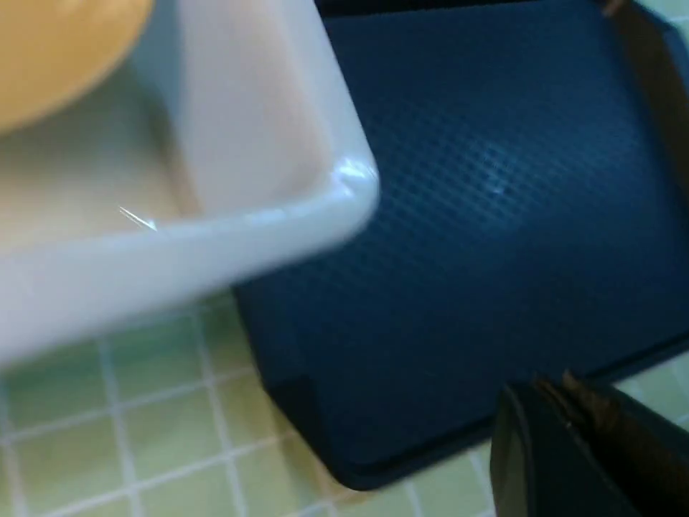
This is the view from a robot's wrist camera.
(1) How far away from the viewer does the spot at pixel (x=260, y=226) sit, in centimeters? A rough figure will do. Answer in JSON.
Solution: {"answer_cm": 22}
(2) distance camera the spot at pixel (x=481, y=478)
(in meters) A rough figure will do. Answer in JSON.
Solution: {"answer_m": 0.38}
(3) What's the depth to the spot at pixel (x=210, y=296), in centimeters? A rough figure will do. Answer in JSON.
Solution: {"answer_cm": 34}
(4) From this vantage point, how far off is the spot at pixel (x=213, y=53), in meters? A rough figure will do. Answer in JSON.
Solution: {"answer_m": 0.29}
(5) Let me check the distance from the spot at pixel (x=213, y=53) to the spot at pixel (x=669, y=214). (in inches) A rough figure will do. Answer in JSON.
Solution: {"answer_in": 15}
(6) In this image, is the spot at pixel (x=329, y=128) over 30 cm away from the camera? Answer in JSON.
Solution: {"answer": false}
